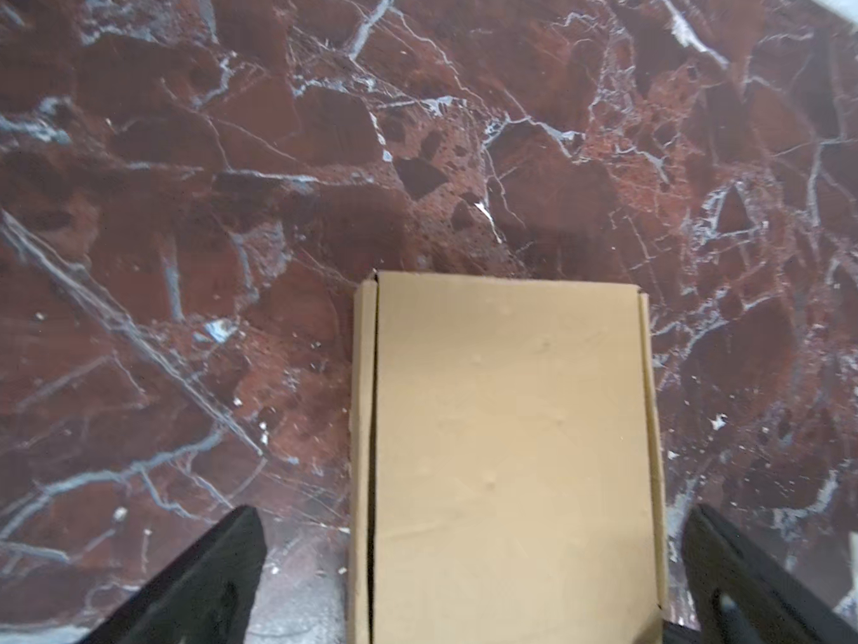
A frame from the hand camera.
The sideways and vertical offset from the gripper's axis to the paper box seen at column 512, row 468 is 2.0 centimetres to the right and 7.0 centimetres down.
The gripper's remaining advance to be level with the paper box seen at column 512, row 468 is 7.9 centimetres.
